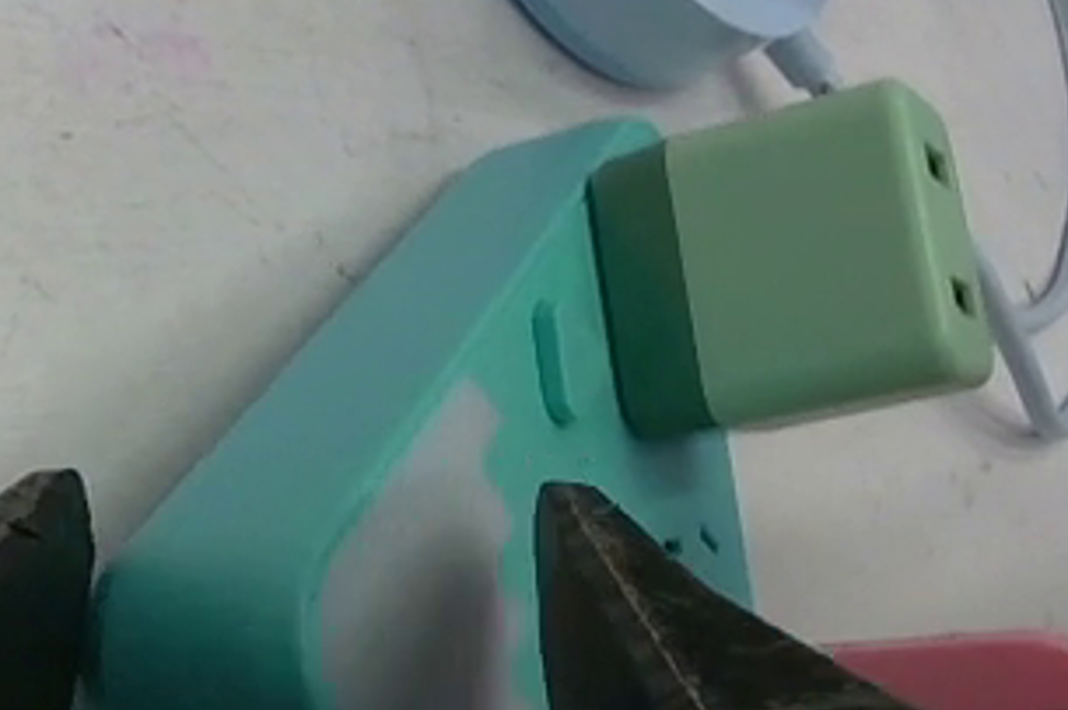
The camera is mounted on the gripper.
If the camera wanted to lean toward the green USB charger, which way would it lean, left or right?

right

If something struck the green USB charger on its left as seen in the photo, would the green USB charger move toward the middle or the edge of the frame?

the edge

